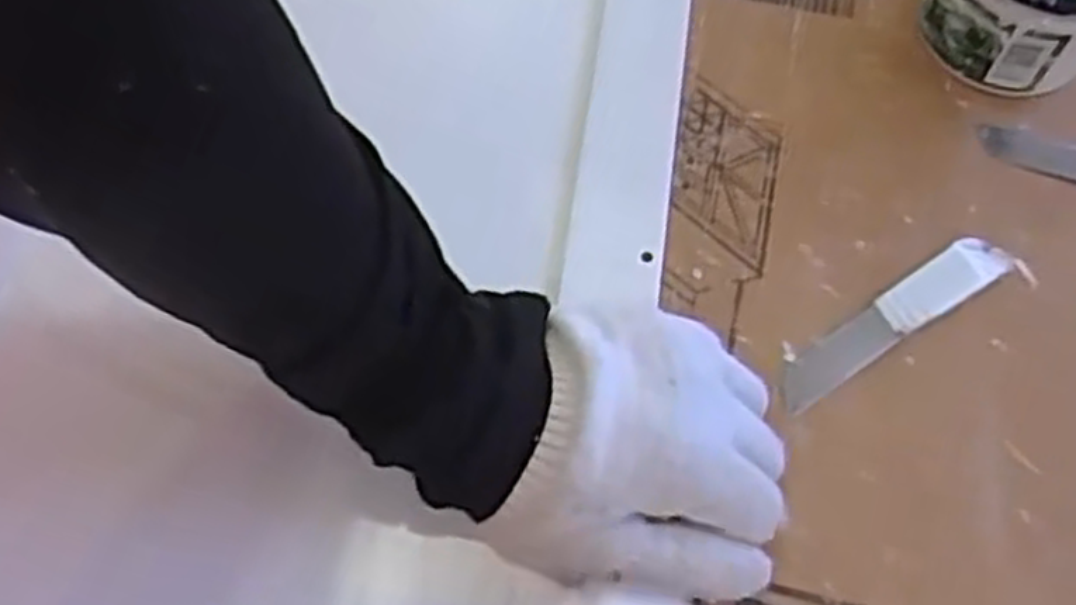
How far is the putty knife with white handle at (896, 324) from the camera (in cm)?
45.3
